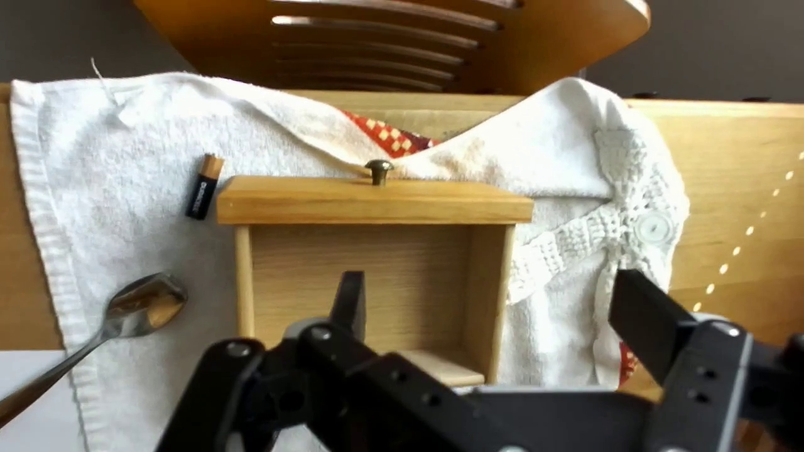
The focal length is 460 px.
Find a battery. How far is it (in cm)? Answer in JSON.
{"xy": [203, 192], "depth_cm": 33.6}
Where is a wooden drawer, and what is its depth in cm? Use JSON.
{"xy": [376, 203], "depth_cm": 30.1}
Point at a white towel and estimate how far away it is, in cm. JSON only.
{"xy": [126, 169], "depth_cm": 32.8}
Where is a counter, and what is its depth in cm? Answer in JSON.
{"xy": [729, 145], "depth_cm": 48.7}
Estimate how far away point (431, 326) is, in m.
0.410
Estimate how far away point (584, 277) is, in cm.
44.6
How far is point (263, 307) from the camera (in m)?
0.367
